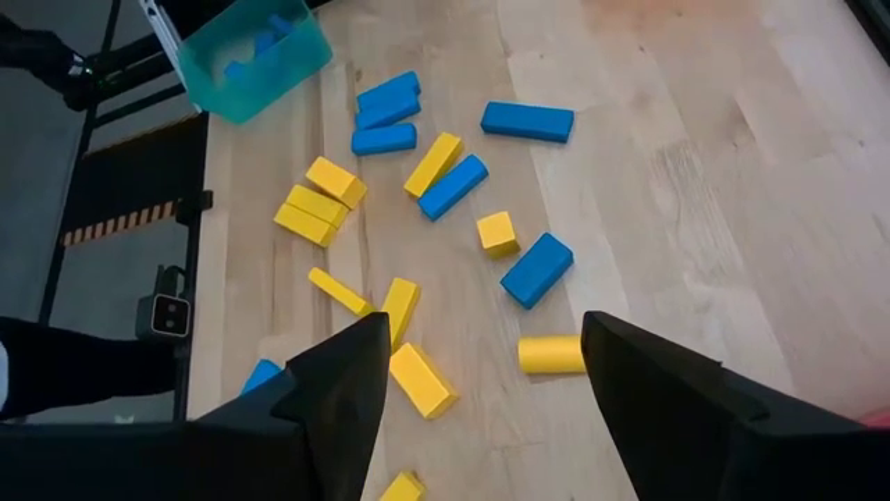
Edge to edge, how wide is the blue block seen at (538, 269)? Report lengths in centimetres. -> 3.5
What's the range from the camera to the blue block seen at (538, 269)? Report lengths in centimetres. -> 38.2
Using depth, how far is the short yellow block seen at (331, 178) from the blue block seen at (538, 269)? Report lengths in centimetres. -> 24.7
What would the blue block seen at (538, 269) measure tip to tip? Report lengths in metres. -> 0.060
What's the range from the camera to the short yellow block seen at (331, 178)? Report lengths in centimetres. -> 48.8
